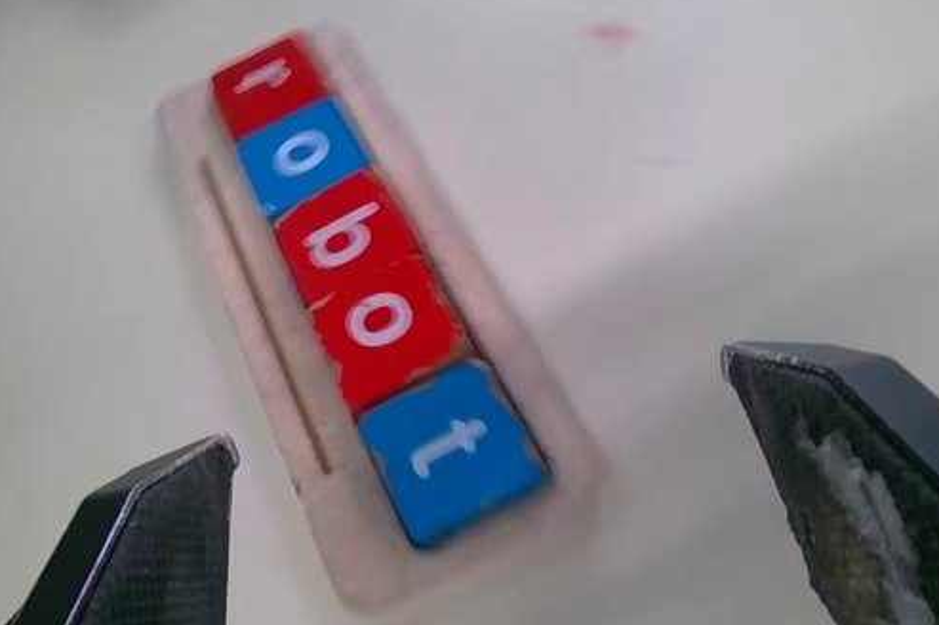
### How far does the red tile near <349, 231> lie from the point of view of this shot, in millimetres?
Looks like 181 millimetres.

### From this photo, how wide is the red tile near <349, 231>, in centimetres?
Roughly 3.0 centimetres.

